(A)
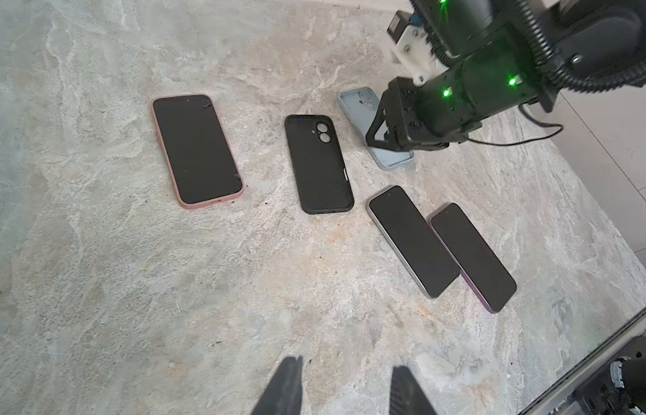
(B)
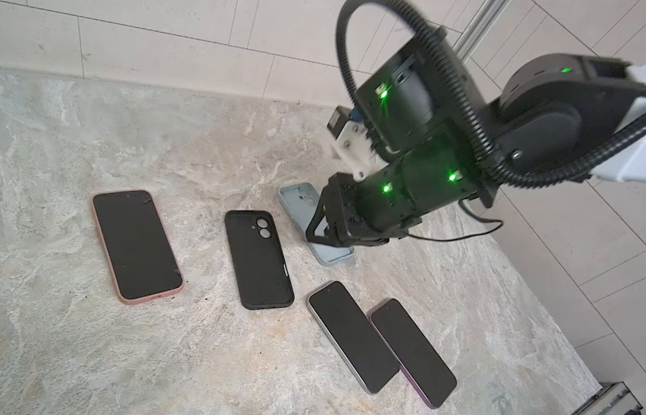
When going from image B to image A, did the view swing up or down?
Down.
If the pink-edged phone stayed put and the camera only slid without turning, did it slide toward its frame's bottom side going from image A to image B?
No.
